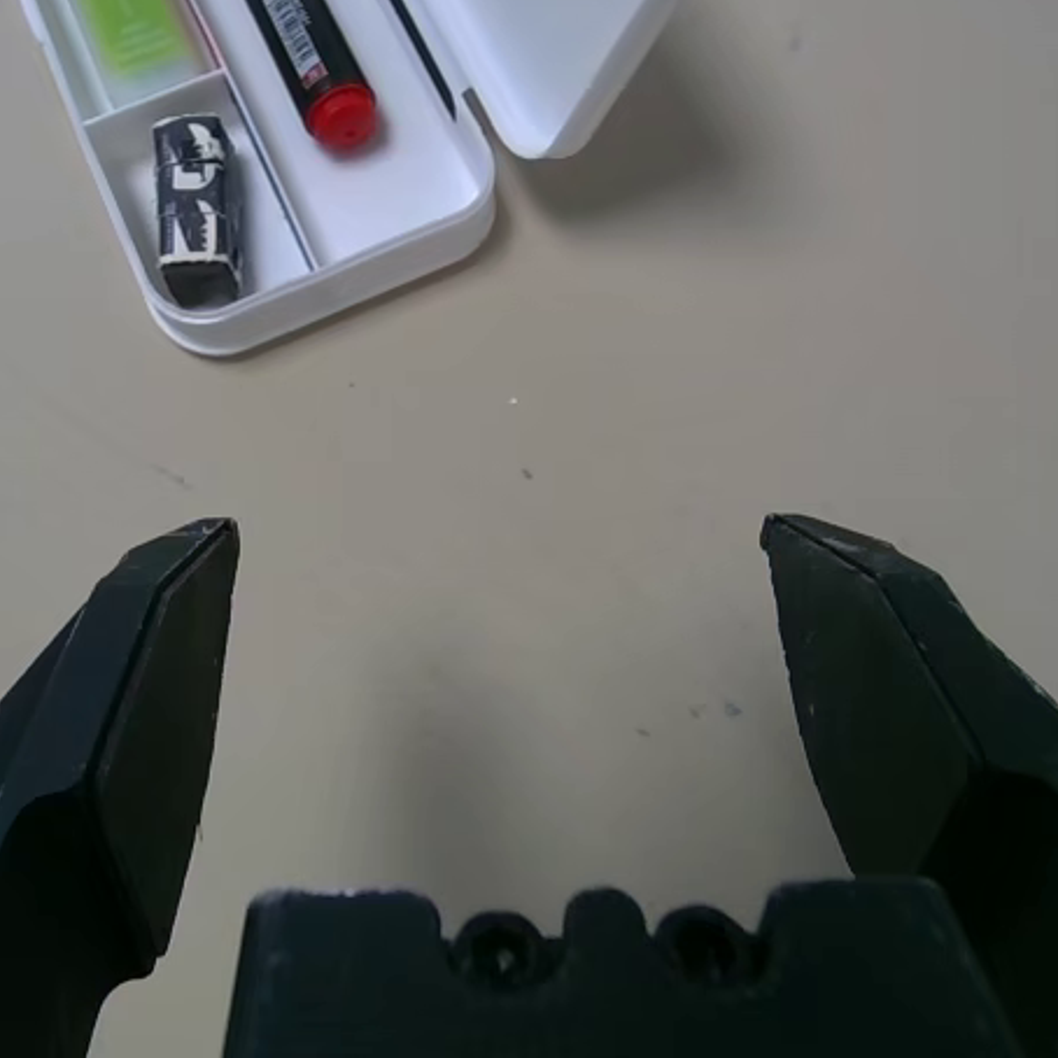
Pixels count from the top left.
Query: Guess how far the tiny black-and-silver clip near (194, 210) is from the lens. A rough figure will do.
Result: 0.21 m from the camera.
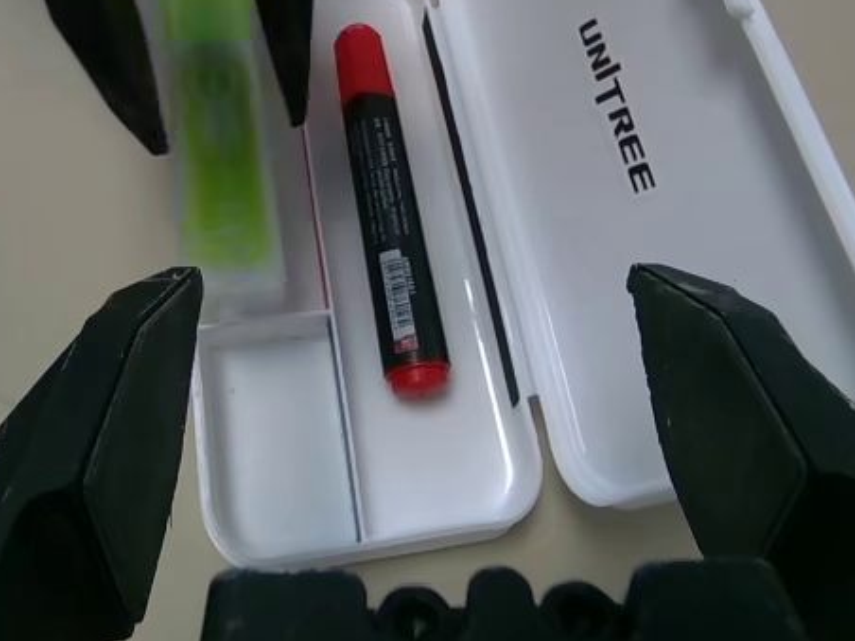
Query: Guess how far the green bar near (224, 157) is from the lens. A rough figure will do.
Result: 0.20 m from the camera.
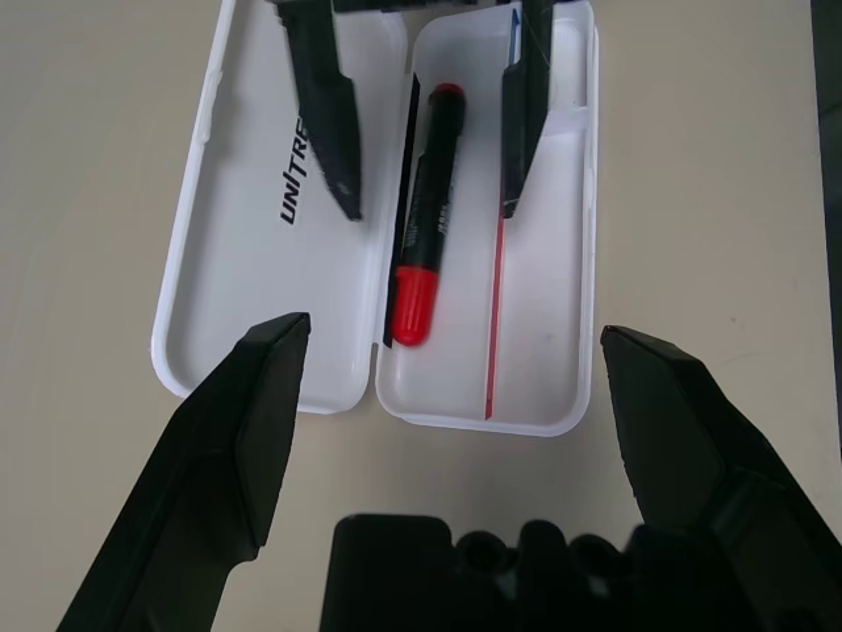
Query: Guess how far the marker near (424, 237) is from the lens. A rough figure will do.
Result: 0.23 m from the camera.
